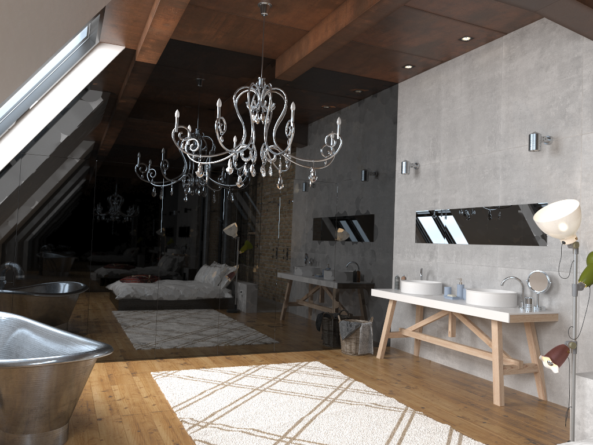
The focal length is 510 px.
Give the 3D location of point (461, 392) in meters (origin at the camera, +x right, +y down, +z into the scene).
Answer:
(1.45, 1.50, 4.52)

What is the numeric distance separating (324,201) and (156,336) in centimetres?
243

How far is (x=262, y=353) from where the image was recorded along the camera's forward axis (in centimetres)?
578

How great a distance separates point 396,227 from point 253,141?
2594 millimetres

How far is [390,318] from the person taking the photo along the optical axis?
18.7 ft

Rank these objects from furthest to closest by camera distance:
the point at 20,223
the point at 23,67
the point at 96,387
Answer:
the point at 20,223
the point at 96,387
the point at 23,67

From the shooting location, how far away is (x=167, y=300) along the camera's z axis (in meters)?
5.36

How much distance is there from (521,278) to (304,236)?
2.40m

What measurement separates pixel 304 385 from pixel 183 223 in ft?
6.93

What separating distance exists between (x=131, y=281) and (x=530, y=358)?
12.6 ft

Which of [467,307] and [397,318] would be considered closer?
[467,307]

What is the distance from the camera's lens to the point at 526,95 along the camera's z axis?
4.74 meters

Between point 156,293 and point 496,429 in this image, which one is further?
point 156,293

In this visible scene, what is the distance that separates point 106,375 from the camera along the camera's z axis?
4.64 metres

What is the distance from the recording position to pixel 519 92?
4.81 metres

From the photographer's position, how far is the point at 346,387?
4515 mm

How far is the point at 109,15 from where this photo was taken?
14.8 ft

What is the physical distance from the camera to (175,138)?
5.43m

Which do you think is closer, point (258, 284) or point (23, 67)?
point (23, 67)

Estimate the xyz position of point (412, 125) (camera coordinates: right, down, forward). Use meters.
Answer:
(1.42, -1.19, 6.30)

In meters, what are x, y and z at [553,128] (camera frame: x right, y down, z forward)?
(2.23, -0.81, 4.46)

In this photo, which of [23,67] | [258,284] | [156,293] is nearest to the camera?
[23,67]

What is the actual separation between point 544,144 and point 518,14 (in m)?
1.18
